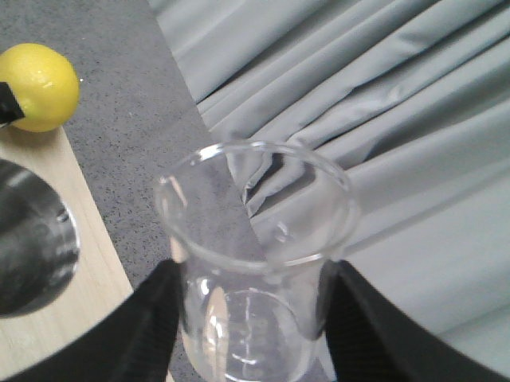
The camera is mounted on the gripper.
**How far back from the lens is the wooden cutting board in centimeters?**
33.3 centimeters

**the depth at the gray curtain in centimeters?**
55.6 centimeters

